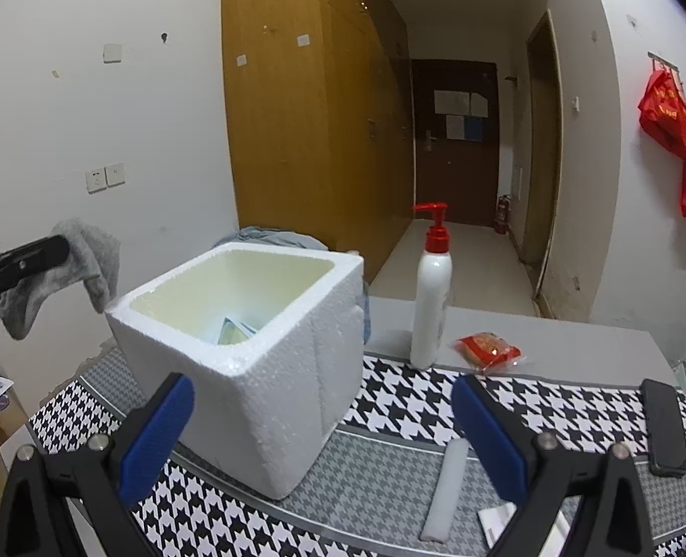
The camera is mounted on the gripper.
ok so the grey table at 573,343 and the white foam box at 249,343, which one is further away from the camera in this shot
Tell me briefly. That would be the grey table.
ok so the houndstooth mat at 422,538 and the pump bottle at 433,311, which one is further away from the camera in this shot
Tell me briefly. That would be the pump bottle.
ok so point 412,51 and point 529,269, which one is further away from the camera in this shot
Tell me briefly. That would be point 412,51.
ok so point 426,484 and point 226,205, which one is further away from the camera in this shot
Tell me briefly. That would be point 226,205.
